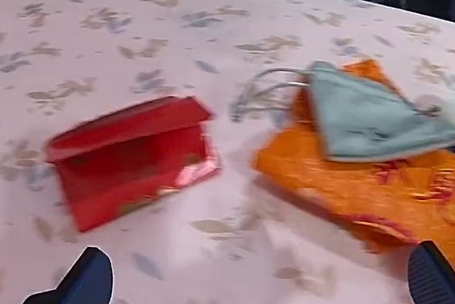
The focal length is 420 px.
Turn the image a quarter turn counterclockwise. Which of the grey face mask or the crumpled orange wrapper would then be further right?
the crumpled orange wrapper
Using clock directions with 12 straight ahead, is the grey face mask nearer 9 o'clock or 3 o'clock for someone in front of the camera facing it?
9 o'clock
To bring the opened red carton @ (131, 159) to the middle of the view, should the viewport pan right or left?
left
